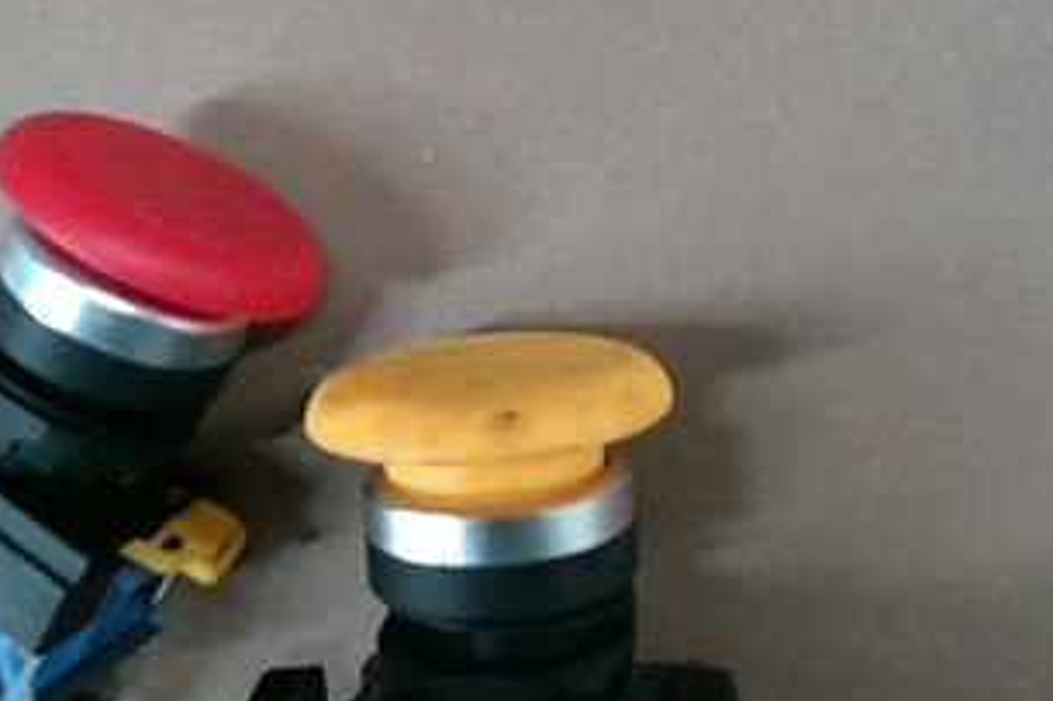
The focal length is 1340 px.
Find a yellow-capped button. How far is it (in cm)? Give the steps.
Position in the image: (495, 419)
Endpoints: (305, 423), (654, 423)
Span in pixels = 654 - 305 = 349 px
Physical span ≈ 3.5 cm
Distance = focal length × physical span / span in pixels = 1340 × 3.5 / 349 = 13.4 cm
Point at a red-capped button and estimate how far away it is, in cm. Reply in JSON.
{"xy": [143, 208], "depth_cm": 14.0}
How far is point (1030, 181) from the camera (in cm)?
14.7
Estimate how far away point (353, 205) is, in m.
0.165
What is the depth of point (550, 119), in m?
0.159
